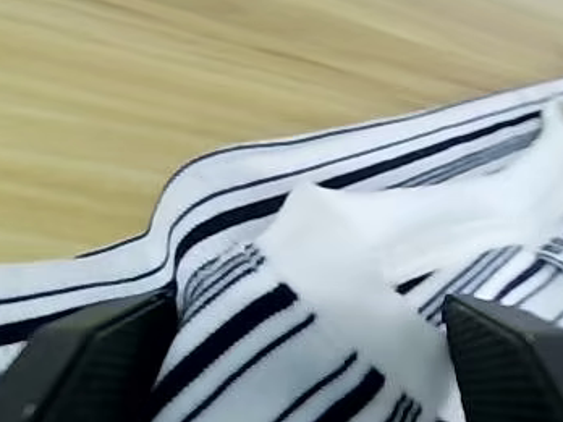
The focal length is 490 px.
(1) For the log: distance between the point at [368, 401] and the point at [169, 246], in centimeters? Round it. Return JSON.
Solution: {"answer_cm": 5}
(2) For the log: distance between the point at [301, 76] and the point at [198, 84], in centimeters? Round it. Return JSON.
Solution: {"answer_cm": 4}
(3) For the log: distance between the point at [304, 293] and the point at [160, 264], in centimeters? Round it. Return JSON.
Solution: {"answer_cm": 3}
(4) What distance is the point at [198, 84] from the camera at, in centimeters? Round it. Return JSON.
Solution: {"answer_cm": 15}
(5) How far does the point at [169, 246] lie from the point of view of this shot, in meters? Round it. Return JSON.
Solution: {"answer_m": 0.11}
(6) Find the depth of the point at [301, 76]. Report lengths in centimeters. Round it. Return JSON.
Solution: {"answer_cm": 17}
